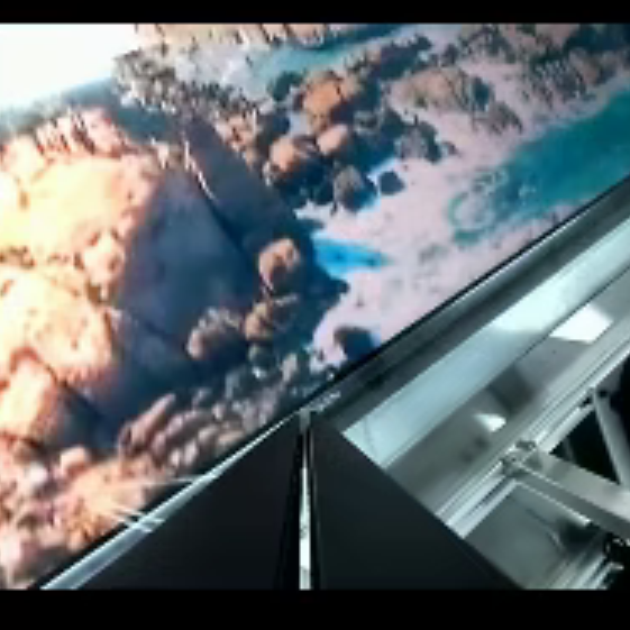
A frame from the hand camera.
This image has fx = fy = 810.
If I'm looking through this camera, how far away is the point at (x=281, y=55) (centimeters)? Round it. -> The camera is 51 centimeters from the point at (x=281, y=55).
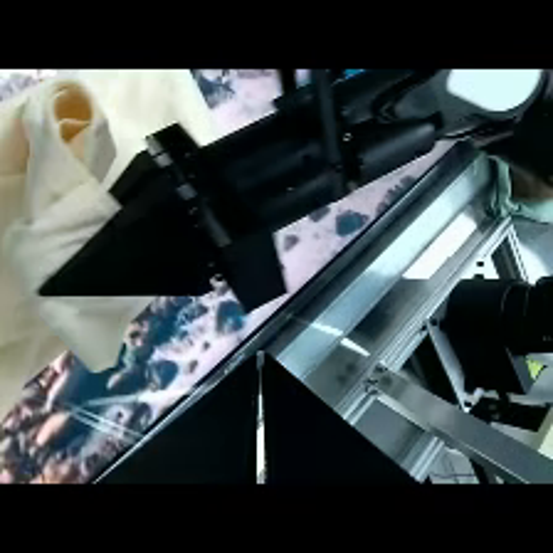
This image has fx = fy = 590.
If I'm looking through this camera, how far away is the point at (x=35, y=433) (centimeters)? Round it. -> The camera is 44 centimeters from the point at (x=35, y=433).
